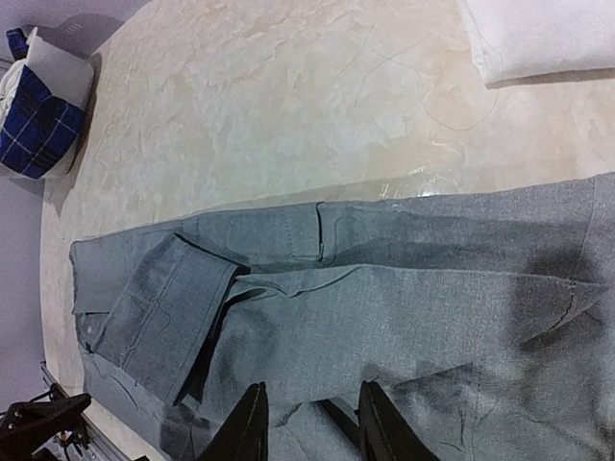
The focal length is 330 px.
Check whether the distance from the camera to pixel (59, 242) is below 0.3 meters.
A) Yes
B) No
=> B
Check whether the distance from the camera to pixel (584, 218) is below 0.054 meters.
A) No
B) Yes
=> A
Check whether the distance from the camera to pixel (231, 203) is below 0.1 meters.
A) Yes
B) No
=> B
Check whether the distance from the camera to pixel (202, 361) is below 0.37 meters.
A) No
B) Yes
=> B
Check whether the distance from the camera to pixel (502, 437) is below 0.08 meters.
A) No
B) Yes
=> A
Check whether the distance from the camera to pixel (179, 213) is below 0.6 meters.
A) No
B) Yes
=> B
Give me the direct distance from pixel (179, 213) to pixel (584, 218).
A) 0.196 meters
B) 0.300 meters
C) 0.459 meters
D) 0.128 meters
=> B
